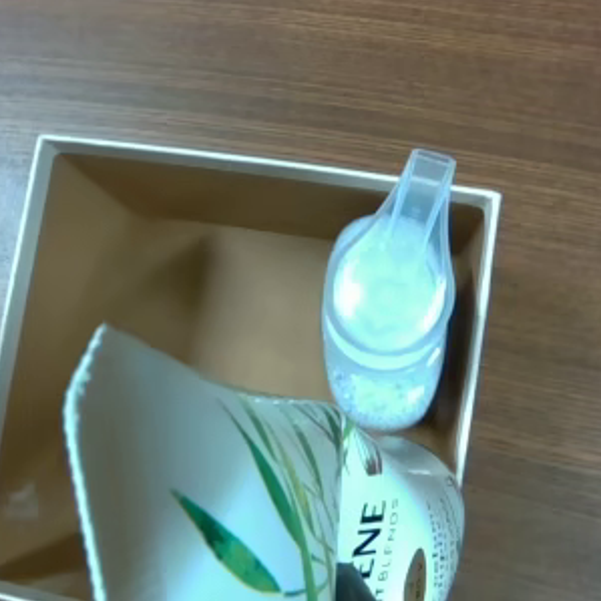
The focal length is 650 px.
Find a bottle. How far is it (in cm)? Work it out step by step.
Location: (390, 284)
Edges: (324, 290), (453, 290)
Size in pixels = 453 - 324 = 129 px
Real size: about 3.7 cm
Depth = focal length * real size / size in pixels = 650 * 3.7 / 129 = 18.6 cm
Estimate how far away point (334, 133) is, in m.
0.35
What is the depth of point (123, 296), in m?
0.36
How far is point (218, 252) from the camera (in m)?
0.35
